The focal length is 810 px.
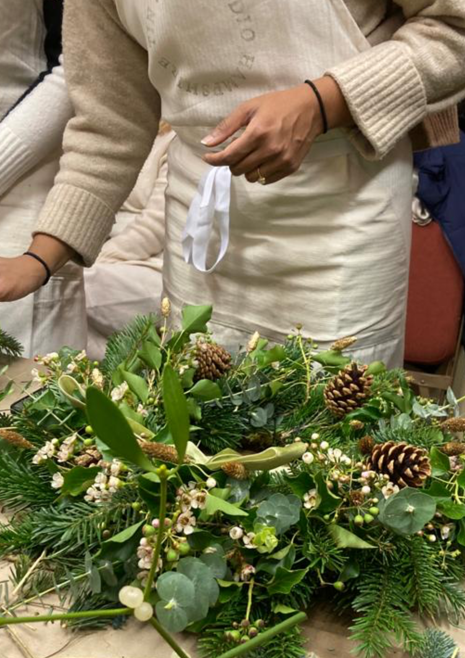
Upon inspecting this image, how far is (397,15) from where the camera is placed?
88cm

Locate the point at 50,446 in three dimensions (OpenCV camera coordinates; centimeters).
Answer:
(-14, 9, 64)

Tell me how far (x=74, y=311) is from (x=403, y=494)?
28.9 inches

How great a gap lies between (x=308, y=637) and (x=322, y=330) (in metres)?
0.45

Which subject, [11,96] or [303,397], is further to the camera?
[11,96]

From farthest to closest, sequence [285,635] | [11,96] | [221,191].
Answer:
1. [11,96]
2. [221,191]
3. [285,635]

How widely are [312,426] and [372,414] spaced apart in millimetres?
52

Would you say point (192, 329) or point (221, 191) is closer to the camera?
point (192, 329)

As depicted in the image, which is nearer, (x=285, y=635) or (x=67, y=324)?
(x=285, y=635)

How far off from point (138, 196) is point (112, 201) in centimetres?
133

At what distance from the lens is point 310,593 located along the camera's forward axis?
1.81ft

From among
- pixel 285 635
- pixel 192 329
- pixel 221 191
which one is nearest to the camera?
pixel 285 635

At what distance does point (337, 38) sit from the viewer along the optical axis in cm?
83

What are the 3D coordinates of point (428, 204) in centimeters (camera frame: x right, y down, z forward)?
(46, -29, 194)

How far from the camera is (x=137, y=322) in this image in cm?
79

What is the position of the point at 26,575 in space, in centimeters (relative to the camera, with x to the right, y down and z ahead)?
(-15, 18, 57)

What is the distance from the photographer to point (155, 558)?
0.42 m

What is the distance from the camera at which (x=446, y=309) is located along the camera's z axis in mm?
1934

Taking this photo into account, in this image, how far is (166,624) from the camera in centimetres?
47

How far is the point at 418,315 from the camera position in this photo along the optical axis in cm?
197

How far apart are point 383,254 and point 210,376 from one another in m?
0.33

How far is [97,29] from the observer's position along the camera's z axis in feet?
3.18

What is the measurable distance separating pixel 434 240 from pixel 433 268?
65 mm
